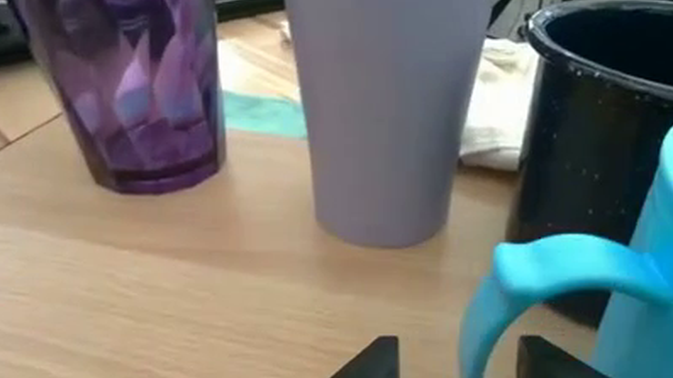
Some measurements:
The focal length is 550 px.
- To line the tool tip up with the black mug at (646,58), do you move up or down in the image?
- Up
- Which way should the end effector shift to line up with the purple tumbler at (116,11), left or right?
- Left
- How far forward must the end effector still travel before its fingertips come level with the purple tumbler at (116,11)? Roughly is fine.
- 120 mm
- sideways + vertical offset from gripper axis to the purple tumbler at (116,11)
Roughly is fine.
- 118 mm left, then 72 mm up
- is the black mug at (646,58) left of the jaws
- No
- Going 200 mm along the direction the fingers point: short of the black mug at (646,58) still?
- No
